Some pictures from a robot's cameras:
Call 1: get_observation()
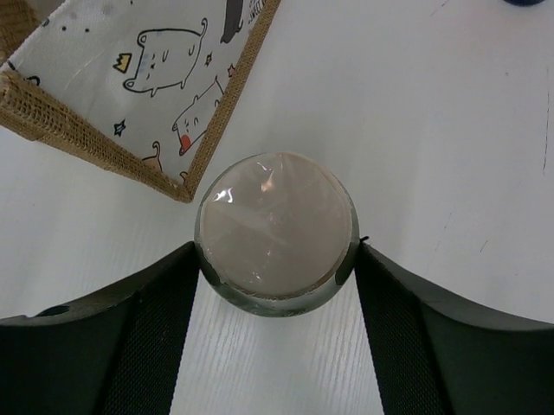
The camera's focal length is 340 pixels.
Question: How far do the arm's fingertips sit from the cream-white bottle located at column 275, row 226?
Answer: 0.021 m.

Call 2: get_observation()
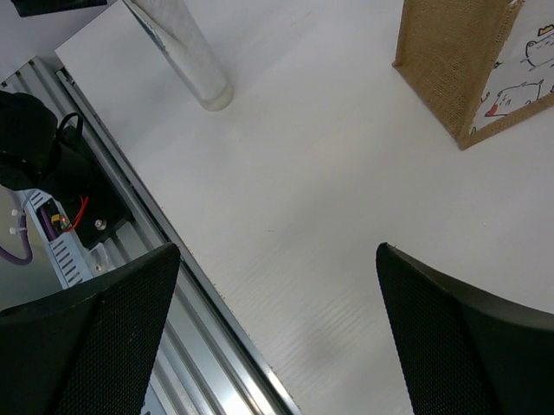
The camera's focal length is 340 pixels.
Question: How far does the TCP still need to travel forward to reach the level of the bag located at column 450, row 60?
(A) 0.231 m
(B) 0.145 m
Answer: (A) 0.231 m

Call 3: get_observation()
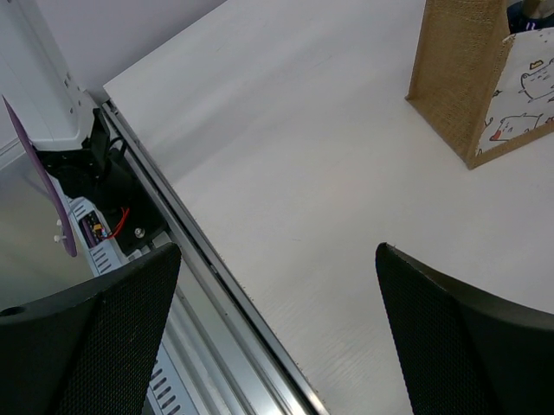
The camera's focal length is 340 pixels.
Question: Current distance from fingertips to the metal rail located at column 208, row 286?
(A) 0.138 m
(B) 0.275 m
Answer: (B) 0.275 m

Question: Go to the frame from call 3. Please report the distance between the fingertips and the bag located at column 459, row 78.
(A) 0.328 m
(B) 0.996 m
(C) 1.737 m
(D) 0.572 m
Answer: (A) 0.328 m

